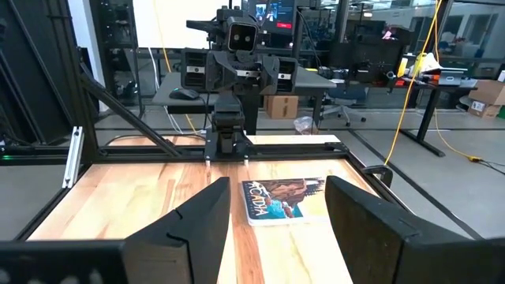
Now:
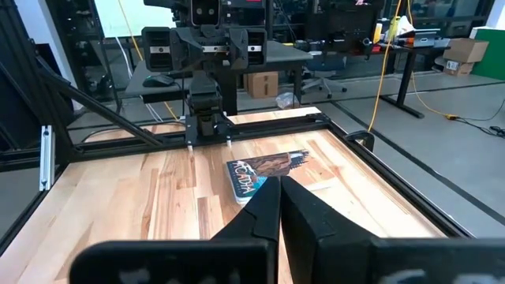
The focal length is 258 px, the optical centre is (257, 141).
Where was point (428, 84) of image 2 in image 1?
[451, 123]
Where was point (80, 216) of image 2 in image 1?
[97, 218]
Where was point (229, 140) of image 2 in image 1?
[246, 160]
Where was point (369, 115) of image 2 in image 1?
[387, 148]
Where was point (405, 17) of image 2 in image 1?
[431, 54]
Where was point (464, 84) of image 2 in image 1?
[489, 126]
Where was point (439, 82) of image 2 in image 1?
[463, 121]
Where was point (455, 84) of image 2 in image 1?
[480, 126]
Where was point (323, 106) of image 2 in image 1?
[341, 133]
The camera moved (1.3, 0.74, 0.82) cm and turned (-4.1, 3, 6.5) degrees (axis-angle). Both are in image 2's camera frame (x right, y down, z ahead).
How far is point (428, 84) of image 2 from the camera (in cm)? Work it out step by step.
Match in image 1: (451, 123)
Lens distortion: small
Without the rotation = (451, 123) rotated by (4.1, -3, -6.5) degrees = (428, 85)
Shift in y = 85 - 84 = 1 px, too small to triangulate
Depth by eye ≈ 374.7 cm
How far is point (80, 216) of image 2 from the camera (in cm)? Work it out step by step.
Match in image 1: (97, 218)
Lens distortion: small
Without the rotation = (97, 218) rotated by (4.1, -3, -6.5) degrees = (90, 219)
Shift in x = 90 - 80 = 10 px
Pixels from centre = 90 - 257 = -167 px
Depth = (focal length * move right - pixels from centre * move ahead) / shift = (258 * 1.3 - (-167) * 0.82) / 10 = (335.4 - (-136.94)) / 10 = 472.34 / 10 = 47.2 cm
